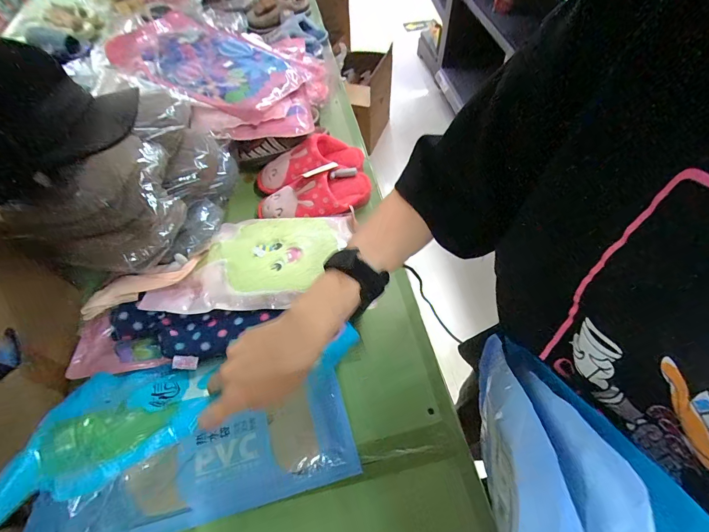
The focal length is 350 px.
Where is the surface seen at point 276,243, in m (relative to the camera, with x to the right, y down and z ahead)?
(-0.120, -0.034, 0.534)

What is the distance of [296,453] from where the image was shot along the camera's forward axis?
42.9 cm

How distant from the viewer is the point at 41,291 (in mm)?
507

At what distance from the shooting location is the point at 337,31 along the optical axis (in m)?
1.536

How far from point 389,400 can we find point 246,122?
0.522m

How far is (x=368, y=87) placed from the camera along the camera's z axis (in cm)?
159.6

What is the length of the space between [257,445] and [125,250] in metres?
0.307

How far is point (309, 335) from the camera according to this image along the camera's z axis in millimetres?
310

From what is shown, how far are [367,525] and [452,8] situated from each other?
2218 mm

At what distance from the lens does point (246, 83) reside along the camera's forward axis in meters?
0.661

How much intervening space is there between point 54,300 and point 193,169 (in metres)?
0.289

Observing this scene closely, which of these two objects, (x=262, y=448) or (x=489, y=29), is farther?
(x=489, y=29)

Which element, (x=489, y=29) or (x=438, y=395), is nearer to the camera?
(x=438, y=395)

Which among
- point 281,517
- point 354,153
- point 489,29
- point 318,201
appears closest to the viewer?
point 281,517

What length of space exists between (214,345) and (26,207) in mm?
273

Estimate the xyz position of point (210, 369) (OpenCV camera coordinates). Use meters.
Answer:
(-0.192, 0.138, 0.459)

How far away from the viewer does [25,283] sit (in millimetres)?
492

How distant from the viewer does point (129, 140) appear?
42.3 centimetres

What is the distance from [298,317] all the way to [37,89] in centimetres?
42.3

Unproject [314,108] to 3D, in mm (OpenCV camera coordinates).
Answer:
(-91, -357, 781)

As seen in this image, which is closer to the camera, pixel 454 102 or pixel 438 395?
pixel 438 395

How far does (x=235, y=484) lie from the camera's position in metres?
0.414

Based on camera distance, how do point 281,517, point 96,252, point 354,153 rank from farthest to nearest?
point 354,153, point 96,252, point 281,517
